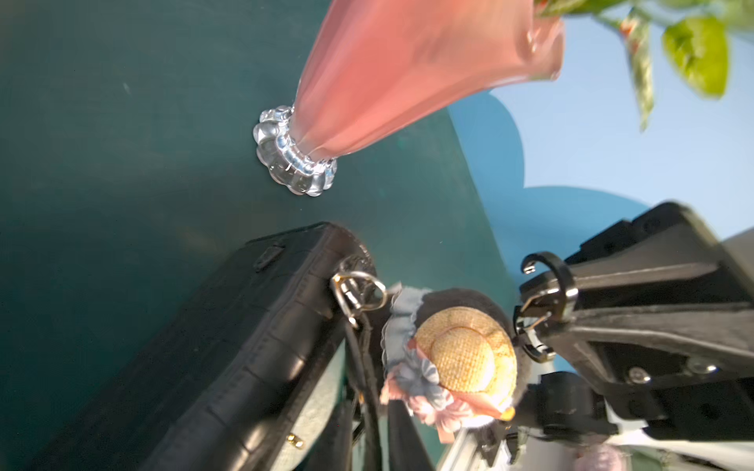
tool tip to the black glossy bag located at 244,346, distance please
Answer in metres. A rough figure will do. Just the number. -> 0.05
